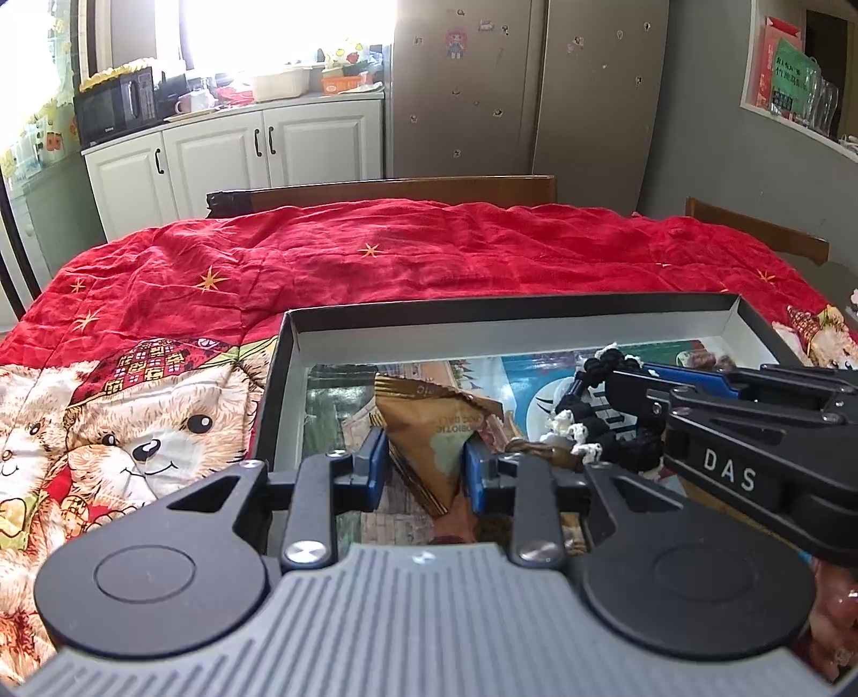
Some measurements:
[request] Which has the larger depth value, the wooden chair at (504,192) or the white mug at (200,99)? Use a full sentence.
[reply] Of the wooden chair at (504,192) and the white mug at (200,99), the one farther from the camera is the white mug.
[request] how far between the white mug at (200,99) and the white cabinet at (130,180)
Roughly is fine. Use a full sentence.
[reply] In the real scene, the white mug at (200,99) and the white cabinet at (130,180) are separated by 46 centimetres, point to point.
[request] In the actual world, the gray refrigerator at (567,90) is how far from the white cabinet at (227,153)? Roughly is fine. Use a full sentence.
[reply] distance from the gray refrigerator at (567,90) to the white cabinet at (227,153) is roughly 125 centimetres
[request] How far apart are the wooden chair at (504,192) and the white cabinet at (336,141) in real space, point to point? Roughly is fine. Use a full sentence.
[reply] The white cabinet at (336,141) lies at a distance from the wooden chair at (504,192) of about 113 centimetres.
